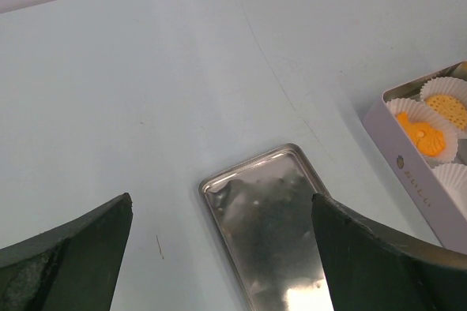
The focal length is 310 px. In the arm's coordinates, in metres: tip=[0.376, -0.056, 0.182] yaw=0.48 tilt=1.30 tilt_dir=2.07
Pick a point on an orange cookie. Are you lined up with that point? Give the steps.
Orange cookie: at (446, 105)
Where the gripper would land if lowered vertically: (231, 254)
Error right in the picture ≈ 0.244 m
Error up in the picture ≈ 0.156 m
Picture right, in the arm's axes = (cos(yaw), sin(yaw)) = (cos(0.48), sin(0.48)) = (0.887, 0.462)
Picture up, in the arm's axes = (-sin(yaw), cos(yaw)) = (-0.462, 0.887)
Move = error right × picture right + error up × picture up = 0.244 × (0.887, 0.462) + 0.156 × (-0.462, 0.887) = (0.144, 0.251) m
Goal = tip + move = (0.376, -0.056) + (0.144, 0.251) = (0.520, 0.195) m
Length of the move = √(0.144² + 0.251²) = 0.289 m
Lined up (within 0.02 m)? 0.289 ≥ 0.02, so no
